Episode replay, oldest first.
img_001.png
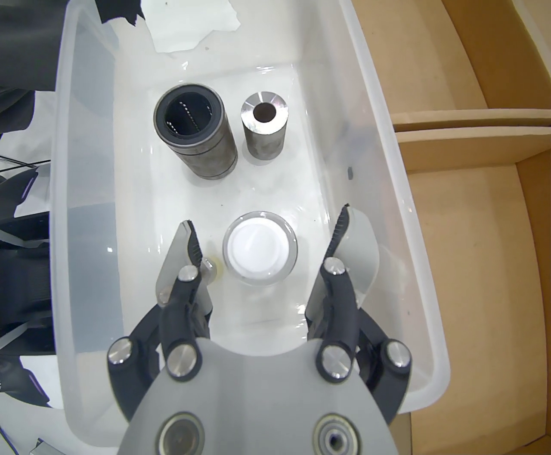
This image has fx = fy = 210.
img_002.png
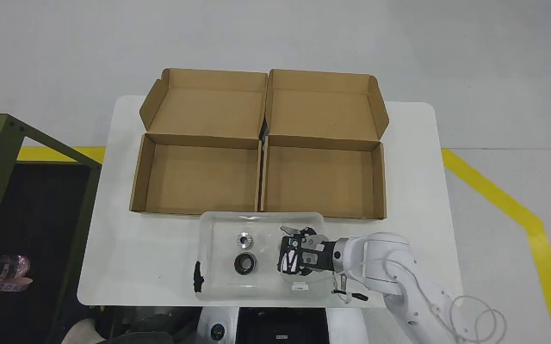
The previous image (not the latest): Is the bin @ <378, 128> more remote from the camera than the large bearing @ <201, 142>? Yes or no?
no
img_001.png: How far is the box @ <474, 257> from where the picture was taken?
19.2 centimeters
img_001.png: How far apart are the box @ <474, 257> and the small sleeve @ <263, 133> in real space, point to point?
23.8 centimeters
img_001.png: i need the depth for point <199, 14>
15.9 centimeters
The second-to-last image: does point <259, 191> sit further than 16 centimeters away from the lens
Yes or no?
yes
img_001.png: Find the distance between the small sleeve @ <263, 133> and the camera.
16.0 centimeters
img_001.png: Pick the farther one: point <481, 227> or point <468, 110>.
point <481, 227>
